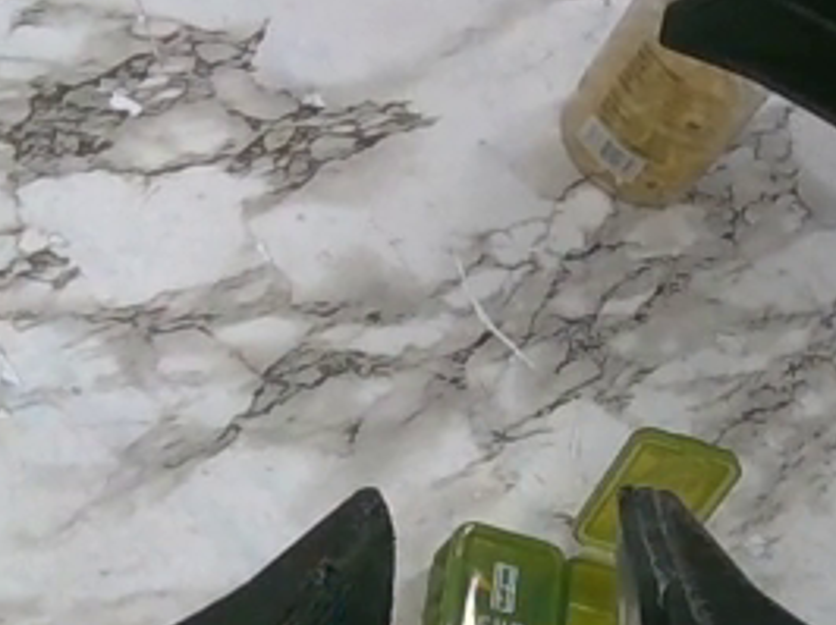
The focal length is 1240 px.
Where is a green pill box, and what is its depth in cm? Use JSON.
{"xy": [495, 582], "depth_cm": 28.5}
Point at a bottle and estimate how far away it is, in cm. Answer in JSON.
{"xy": [655, 117], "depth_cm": 37.3}
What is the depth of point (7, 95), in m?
0.322
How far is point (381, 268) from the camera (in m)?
0.346
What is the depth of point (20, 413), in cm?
28.3
